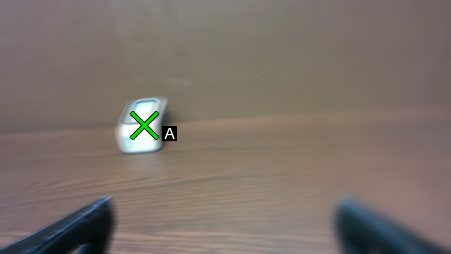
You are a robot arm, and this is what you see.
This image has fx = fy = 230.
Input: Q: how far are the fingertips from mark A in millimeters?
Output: About 450 millimeters
